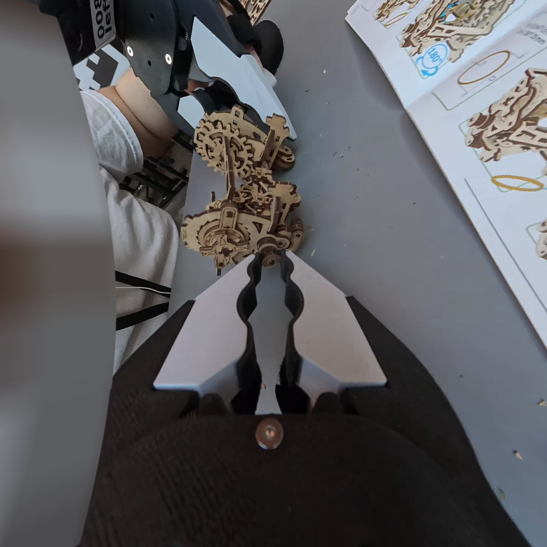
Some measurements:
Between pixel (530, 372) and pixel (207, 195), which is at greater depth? Pixel (207, 195).
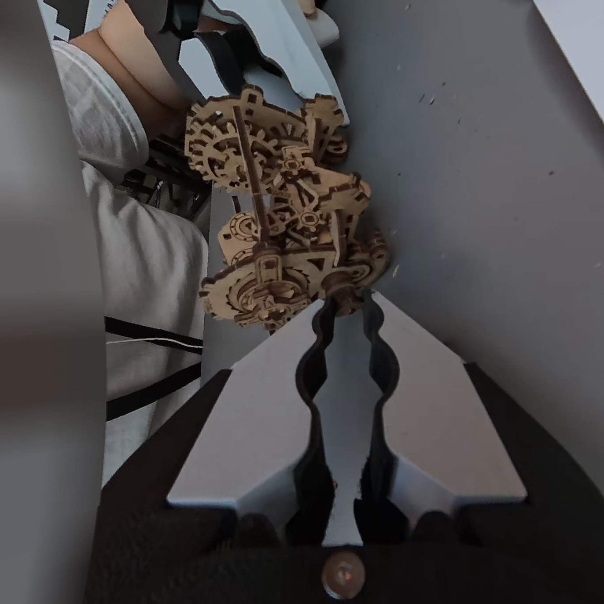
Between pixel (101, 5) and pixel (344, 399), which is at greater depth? Pixel (101, 5).
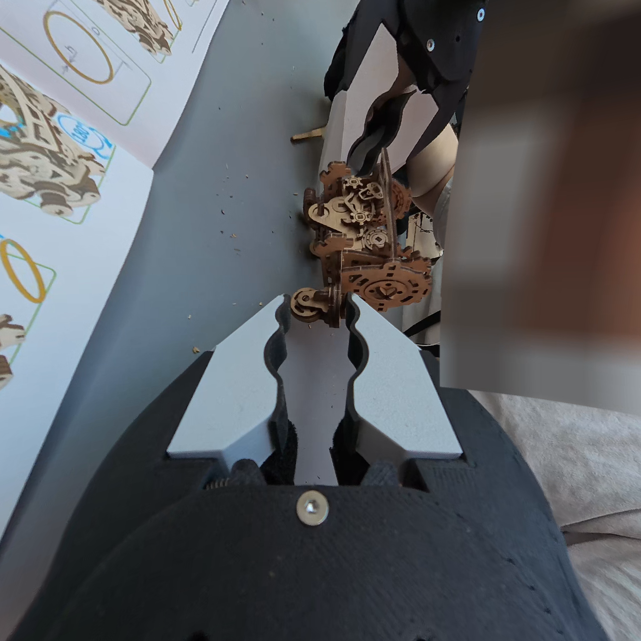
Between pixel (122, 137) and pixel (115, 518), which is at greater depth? Pixel (122, 137).
